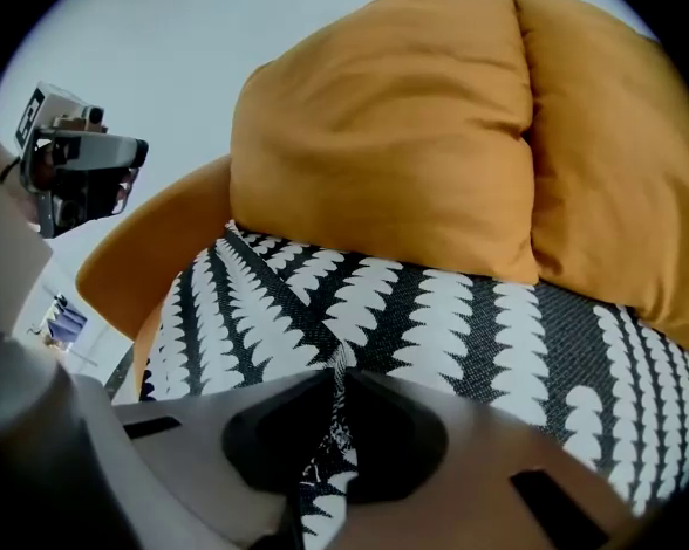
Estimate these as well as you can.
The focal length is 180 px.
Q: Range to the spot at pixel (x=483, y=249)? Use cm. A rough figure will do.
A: 14 centimeters from the camera.
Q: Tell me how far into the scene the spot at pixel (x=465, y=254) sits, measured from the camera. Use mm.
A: I'd say 154 millimeters.
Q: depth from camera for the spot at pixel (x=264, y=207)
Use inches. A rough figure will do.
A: 11 inches.
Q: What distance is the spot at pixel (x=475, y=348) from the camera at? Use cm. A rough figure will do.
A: Close to 10 centimeters.
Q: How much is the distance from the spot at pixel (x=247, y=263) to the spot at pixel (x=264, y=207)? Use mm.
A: Estimated: 128 millimeters.
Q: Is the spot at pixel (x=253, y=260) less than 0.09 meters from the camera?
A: No.
